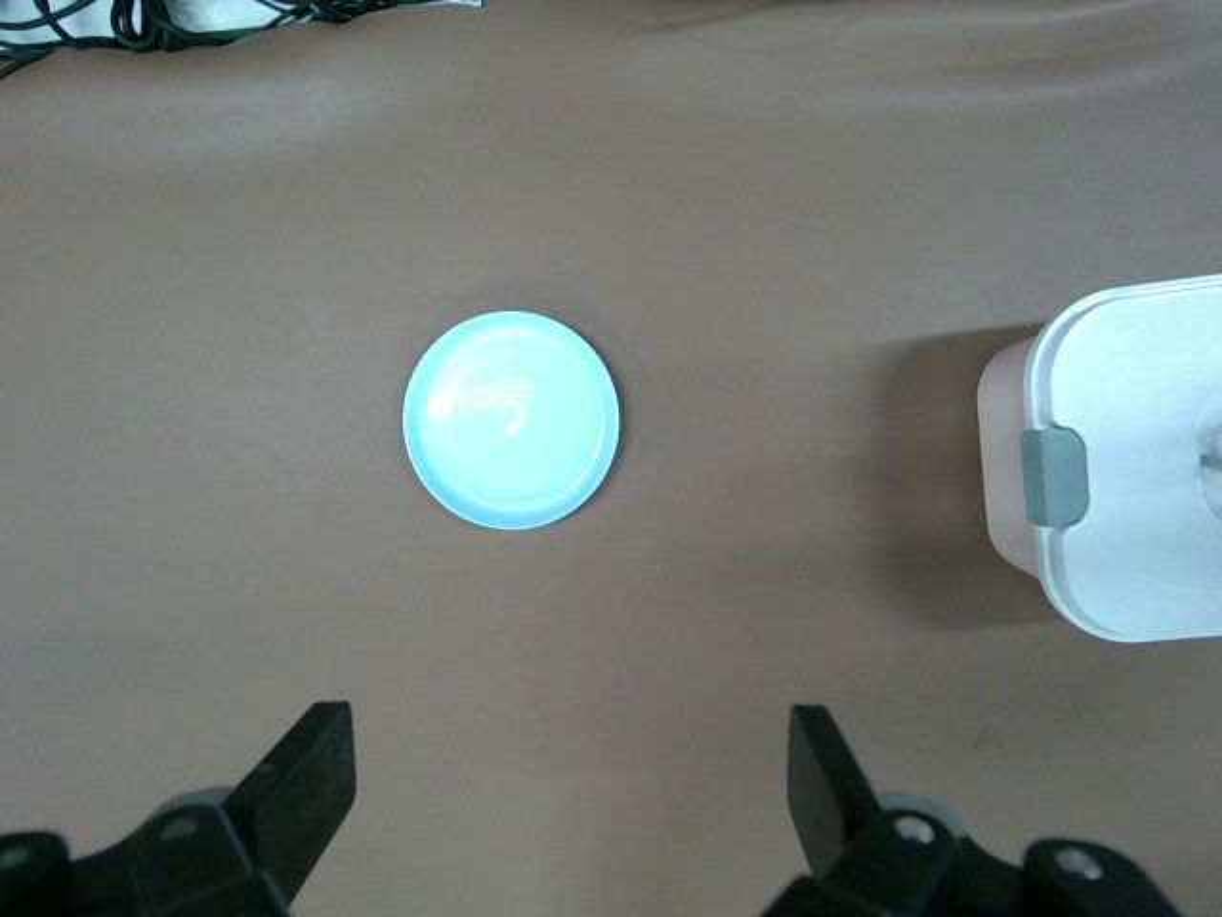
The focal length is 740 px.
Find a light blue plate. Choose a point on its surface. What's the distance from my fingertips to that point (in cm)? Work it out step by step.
Where the fingertips would meet: pixel (570, 746), depth ≈ 16.4 cm
Light blue plate: pixel (510, 405), depth ≈ 63.9 cm
Forward = object depth - fingertip depth = 63.9 - 16.4 = 47.5 cm
Right of the fingertips ≈ -8.1 cm
Down from the fingertips ≈ -11.5 cm
Total distance = √(forward² + right² + down²) = √(47.5² + (-8.1)² + (-11.5)²) = 49.5 cm
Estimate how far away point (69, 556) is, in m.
0.67
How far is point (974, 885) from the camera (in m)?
0.10
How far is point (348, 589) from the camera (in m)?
0.66
